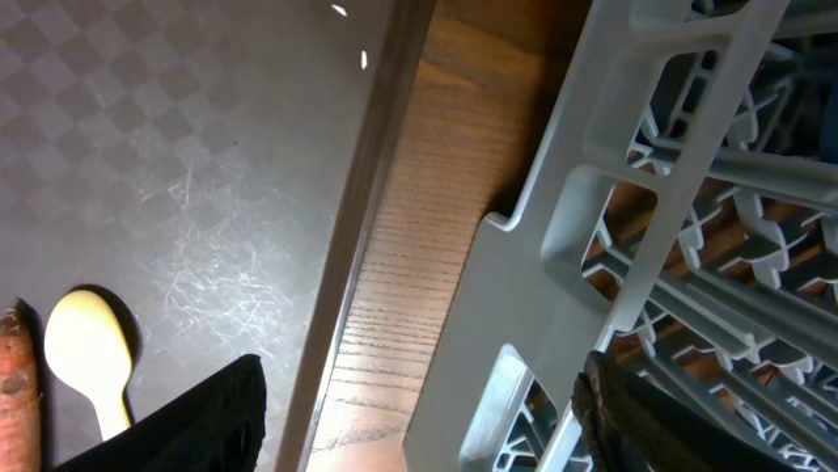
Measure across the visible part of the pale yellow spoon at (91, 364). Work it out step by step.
Physical size ≈ 3.3 cm
Endpoints: (62, 379), (126, 347)
Apparent size = √((126 - 62)² + (379 - 347)²) = 72 px
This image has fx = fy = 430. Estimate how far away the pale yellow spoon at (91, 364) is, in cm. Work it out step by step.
Distance from the camera = focal length × physical size / apparent size = 430 × 3.3 / 72 = 19.7 cm
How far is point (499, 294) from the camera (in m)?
0.173
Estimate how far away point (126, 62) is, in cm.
16.3
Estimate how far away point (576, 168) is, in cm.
14.2
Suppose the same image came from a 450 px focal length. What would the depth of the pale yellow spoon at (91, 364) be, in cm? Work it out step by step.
Distance from the camera = focal length × physical size / apparent size = 450 × 3.3 / 72 = 20.6 cm
